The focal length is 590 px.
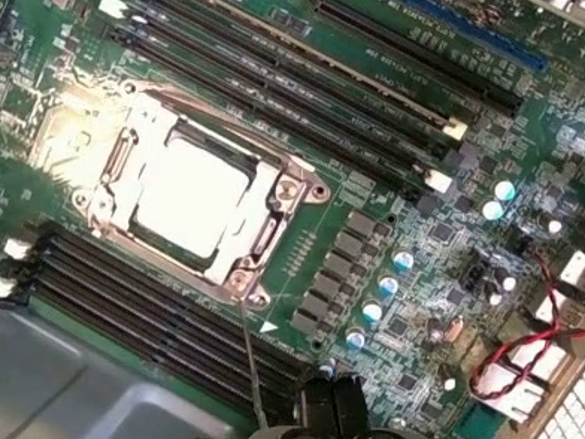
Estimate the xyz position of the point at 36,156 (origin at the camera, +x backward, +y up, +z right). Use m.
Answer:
(-0.267, 0.029, -0.118)

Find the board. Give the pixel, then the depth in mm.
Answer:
[432,223], 249 mm

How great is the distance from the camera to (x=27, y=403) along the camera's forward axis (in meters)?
0.230

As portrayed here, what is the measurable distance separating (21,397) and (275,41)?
176mm

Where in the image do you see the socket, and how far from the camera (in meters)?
(252, 274), 0.258 meters

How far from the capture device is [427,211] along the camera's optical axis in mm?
230

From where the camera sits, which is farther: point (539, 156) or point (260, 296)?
point (260, 296)

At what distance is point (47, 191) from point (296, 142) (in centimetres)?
11.9

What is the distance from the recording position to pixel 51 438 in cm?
22.0

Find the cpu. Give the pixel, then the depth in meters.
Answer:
(194, 191), 0.252 meters

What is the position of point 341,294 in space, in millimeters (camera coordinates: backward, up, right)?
(-260, -33, 21)

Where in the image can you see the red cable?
(551, 342)

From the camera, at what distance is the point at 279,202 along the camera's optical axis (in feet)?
0.827

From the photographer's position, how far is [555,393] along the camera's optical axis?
0.224m

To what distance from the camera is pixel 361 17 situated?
22.7 centimetres

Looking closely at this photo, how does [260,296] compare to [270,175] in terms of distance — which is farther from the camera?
[260,296]

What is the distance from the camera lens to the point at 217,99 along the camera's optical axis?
0.250m

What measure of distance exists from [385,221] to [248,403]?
0.105 m

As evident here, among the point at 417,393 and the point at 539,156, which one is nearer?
the point at 539,156

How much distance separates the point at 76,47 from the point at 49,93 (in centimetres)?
2.4

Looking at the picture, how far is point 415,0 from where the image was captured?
8.87 inches
